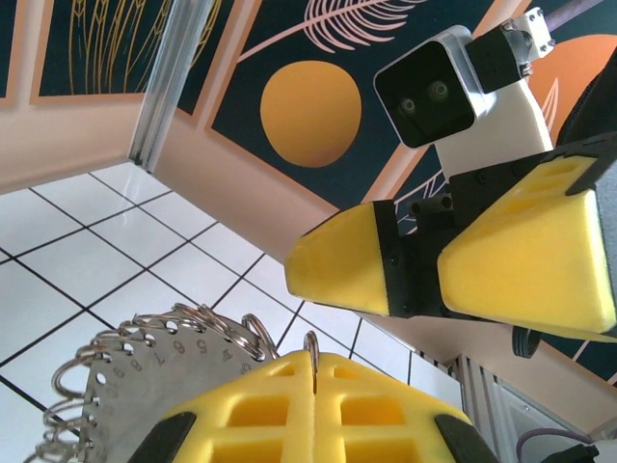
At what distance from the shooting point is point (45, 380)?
1.105 ft

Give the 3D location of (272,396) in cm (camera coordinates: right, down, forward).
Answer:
(-0.6, 3.1, 7.1)

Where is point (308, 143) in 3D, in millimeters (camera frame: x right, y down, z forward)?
(2, -158, 668)

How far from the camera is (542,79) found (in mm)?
537

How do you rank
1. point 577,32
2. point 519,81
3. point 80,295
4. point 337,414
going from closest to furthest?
point 337,414 < point 519,81 < point 80,295 < point 577,32

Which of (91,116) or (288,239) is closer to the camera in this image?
(91,116)

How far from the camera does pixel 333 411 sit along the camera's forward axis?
0.065 m

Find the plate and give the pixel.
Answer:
(136, 395)

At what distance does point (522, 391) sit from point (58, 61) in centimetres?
91.6

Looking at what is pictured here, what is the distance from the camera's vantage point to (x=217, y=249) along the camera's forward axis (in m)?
0.609

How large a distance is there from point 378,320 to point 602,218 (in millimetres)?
630

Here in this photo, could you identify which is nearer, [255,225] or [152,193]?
[152,193]

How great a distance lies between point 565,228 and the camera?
0.088 m

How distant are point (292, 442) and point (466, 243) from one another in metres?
0.063

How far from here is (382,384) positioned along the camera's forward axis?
0.074 meters

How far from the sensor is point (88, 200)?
55.1 cm

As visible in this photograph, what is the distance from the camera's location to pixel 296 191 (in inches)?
27.72

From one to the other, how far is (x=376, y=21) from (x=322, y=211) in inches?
12.48
